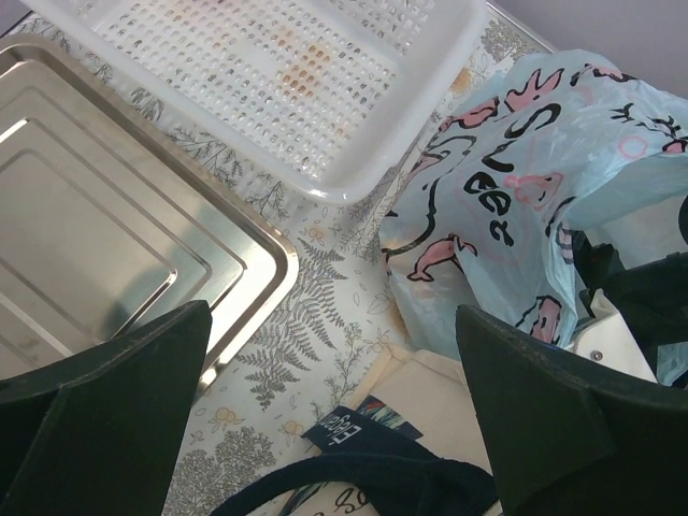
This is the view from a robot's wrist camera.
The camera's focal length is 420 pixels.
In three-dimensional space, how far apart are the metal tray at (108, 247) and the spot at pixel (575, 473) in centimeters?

38.4

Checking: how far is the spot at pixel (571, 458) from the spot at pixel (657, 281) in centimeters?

25.7

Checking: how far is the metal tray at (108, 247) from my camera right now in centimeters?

36.8

